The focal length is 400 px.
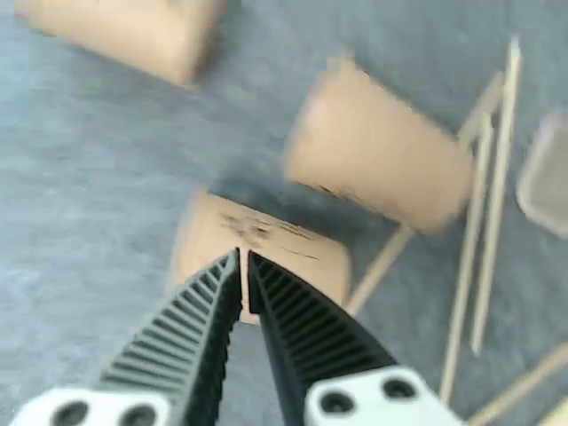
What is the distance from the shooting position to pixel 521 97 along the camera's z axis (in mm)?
269

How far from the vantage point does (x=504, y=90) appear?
268mm

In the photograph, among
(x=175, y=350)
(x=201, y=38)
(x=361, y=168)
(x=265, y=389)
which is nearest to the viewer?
(x=175, y=350)

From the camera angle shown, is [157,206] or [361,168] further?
[157,206]

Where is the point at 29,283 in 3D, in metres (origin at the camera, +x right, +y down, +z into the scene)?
(-0.159, 0.044, 0.253)

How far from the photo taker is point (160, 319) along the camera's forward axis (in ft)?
0.317

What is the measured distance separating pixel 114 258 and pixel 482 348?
242 millimetres

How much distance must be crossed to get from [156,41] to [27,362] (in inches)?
8.23

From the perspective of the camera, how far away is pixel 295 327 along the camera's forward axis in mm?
96

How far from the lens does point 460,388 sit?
10.09 inches

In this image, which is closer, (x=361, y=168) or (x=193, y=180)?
(x=361, y=168)

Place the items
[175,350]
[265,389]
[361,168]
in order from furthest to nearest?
[265,389] → [361,168] → [175,350]

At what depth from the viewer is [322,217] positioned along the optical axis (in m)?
0.260

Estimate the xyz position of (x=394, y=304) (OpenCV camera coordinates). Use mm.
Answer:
(72, 59, 258)

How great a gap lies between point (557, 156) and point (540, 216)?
1.67 inches

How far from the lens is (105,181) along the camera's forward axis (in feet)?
0.845

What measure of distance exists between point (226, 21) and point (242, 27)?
0.036 ft

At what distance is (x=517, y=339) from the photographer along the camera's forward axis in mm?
259

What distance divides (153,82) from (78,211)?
9.5cm

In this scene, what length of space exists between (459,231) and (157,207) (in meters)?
0.196

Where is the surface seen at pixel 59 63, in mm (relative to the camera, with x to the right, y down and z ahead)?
(-144, -97, 259)

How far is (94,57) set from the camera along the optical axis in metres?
0.260

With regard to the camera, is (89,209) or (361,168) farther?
(89,209)
